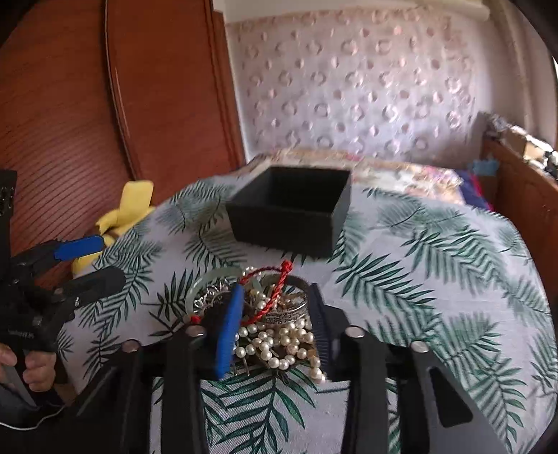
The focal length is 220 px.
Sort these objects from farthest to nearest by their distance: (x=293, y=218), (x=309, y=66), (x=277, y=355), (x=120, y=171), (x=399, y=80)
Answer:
(x=309, y=66) → (x=399, y=80) → (x=120, y=171) → (x=293, y=218) → (x=277, y=355)

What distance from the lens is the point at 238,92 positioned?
2038 mm

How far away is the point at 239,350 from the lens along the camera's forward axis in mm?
136

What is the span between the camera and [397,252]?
0.23 m

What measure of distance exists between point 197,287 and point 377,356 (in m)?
0.17

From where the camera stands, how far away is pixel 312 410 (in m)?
0.11

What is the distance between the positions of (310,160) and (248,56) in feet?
4.78

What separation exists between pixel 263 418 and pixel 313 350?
0.06 metres

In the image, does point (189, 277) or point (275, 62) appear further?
point (275, 62)

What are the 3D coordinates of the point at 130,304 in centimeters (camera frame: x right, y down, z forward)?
(-17.6, 9.1, 20.8)

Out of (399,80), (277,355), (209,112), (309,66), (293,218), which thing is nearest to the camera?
(277,355)

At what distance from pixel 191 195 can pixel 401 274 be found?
0.41 meters

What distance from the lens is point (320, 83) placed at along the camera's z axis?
1705 mm

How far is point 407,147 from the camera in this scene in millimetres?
1700

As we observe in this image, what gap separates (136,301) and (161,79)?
3.433ft

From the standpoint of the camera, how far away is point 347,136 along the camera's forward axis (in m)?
1.90

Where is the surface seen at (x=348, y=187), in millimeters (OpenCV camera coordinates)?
(89, -51, 274)

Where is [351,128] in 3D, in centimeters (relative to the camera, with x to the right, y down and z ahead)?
(67.7, -91.5, 184.6)

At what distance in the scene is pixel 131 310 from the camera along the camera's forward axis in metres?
0.20

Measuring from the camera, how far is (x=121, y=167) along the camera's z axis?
2.429 ft

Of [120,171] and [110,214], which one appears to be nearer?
[110,214]

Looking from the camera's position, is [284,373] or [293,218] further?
[293,218]

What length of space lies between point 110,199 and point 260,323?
0.91 meters
